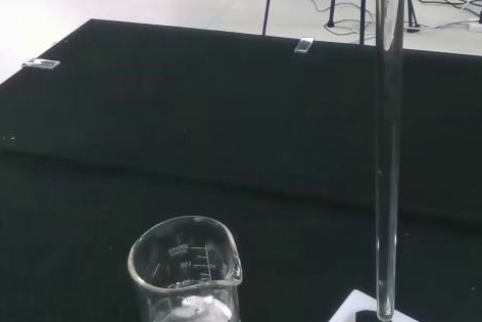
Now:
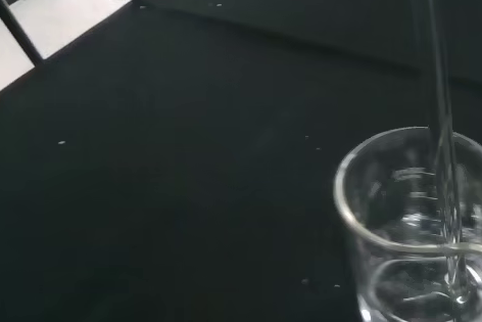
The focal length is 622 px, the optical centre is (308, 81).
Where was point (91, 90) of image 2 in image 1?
out of view
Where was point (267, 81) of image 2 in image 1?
[62, 199]
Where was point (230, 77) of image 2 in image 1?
[28, 199]
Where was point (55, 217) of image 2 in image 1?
out of view
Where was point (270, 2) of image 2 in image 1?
[60, 132]
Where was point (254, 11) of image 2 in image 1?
[46, 141]
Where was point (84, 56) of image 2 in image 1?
out of view
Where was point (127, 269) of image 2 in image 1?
out of view
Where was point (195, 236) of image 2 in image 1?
out of view
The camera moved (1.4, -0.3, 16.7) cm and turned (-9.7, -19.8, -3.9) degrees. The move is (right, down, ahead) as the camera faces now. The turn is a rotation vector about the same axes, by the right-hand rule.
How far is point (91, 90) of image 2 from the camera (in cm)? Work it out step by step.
In image 1: out of view, so can't triangulate
Depth ≈ 51.4 cm
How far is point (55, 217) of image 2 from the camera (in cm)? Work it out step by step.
In image 1: out of view, so can't triangulate
Depth ≈ 40.8 cm
